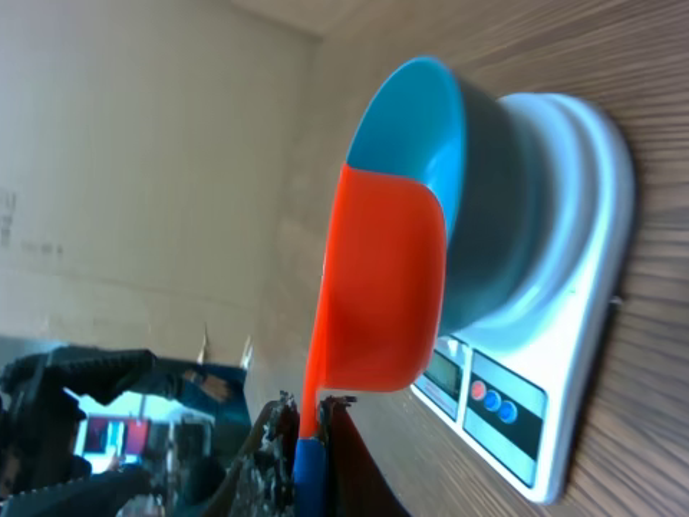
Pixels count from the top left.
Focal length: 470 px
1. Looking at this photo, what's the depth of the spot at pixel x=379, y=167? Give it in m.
The depth is 0.345 meters.
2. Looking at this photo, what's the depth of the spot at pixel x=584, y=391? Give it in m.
The depth is 0.248 meters.
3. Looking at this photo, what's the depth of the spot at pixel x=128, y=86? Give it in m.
The depth is 0.883 meters.
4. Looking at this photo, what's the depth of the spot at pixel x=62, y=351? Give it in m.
The depth is 0.355 meters.
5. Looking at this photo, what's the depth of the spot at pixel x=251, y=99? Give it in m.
The depth is 0.970 meters.
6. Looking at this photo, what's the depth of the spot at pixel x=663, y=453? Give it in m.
The depth is 0.208 meters.
